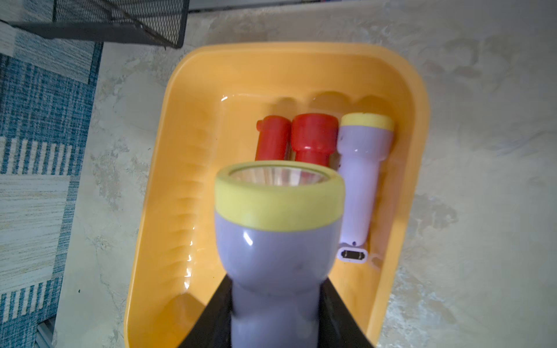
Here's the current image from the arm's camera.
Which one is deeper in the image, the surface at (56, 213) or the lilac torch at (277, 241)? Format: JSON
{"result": "surface at (56, 213)"}

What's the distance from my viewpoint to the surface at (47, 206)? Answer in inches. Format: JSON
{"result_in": 18.1}

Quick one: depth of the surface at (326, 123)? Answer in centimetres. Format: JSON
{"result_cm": 18.7}

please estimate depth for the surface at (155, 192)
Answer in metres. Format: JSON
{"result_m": 0.242}

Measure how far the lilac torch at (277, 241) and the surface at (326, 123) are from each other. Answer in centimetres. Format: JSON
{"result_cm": 15.1}

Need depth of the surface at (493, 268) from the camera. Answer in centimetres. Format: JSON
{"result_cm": 16.0}

